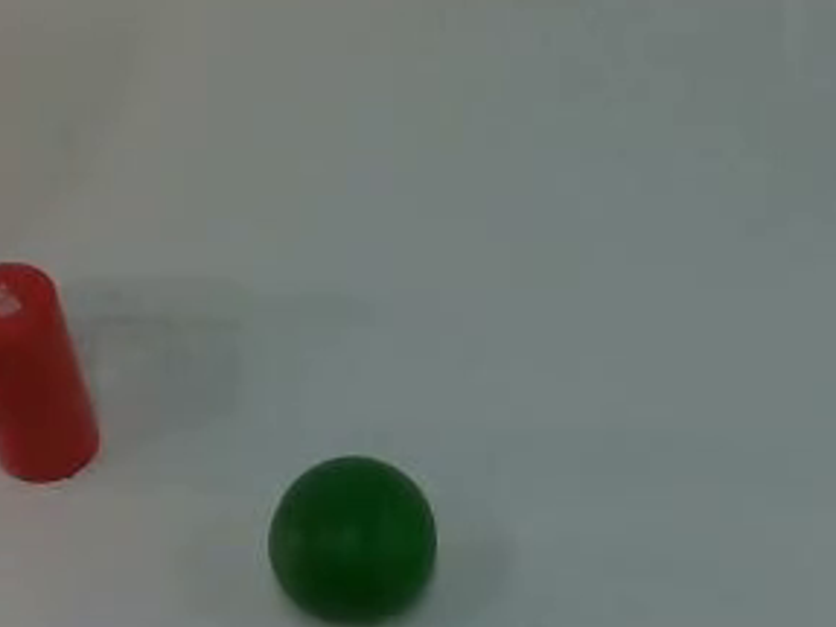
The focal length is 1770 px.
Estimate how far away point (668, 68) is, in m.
0.63
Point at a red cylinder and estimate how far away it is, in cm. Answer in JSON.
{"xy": [4, 319], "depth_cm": 46.1}
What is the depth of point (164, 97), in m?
0.61
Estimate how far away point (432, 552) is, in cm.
46.6
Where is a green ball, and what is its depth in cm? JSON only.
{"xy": [353, 529], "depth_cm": 44.9}
